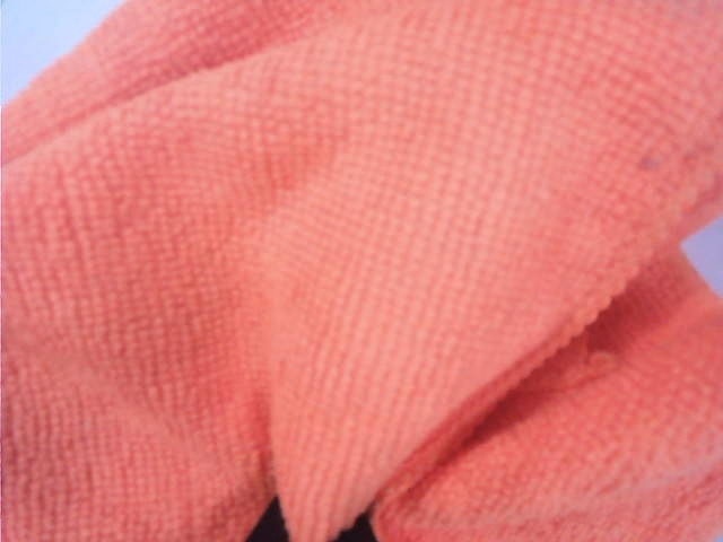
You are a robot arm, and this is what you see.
the surface at 685,123 z distance from camera ... 7.0 cm.
the surface at 424,43 z distance from camera ... 7.2 cm.
the surface at 550,244 z distance from camera ... 7.4 cm.
the surface at 591,293 z distance from camera ... 7.7 cm.
the surface at 122,246 z distance from camera ... 8.2 cm.
the surface at 359,277 z distance from camera ... 7.8 cm.
